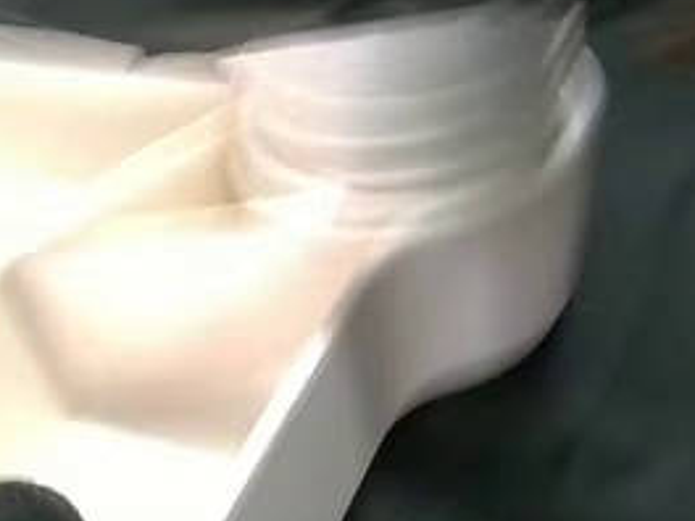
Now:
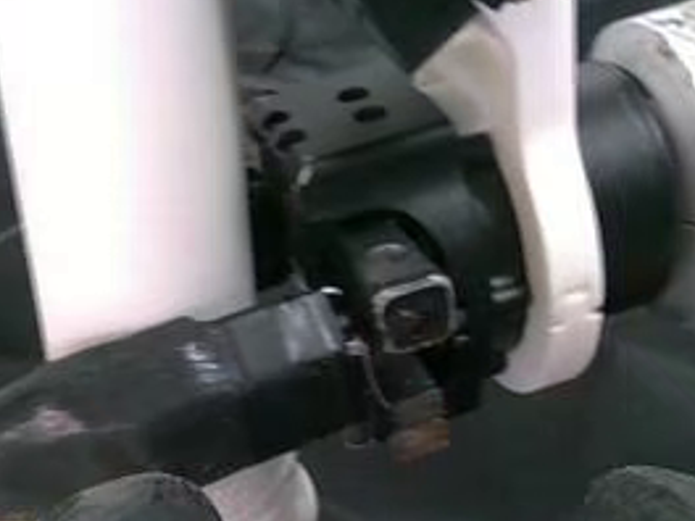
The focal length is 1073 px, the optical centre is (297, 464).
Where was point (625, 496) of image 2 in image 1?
on the gripper
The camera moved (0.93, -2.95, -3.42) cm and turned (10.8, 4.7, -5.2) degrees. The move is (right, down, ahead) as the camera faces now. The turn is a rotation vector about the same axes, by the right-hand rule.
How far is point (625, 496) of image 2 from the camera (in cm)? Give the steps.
Same point in image 1: it moves with the camera, so can't triangulate
Estimated depth ≈ 9.0 cm
